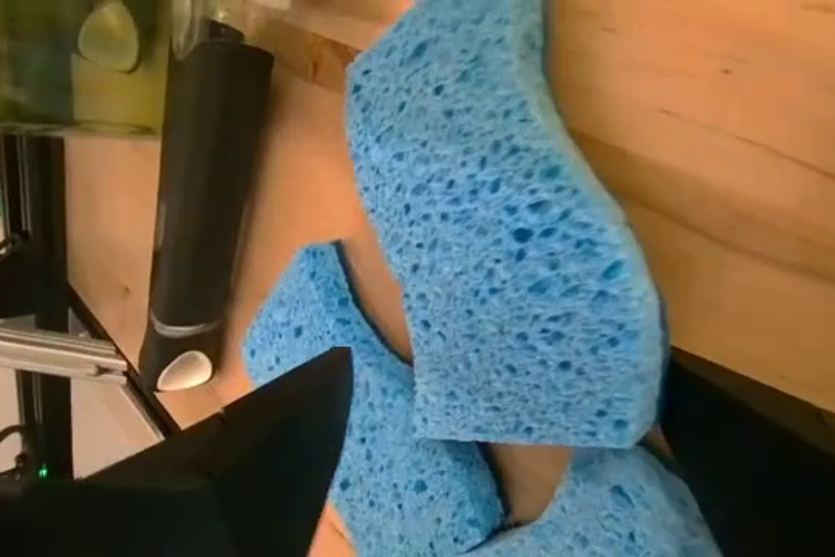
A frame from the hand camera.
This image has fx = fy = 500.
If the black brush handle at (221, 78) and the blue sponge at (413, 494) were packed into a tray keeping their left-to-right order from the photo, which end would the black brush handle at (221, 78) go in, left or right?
left
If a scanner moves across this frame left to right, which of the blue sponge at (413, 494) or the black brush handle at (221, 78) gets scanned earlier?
the black brush handle
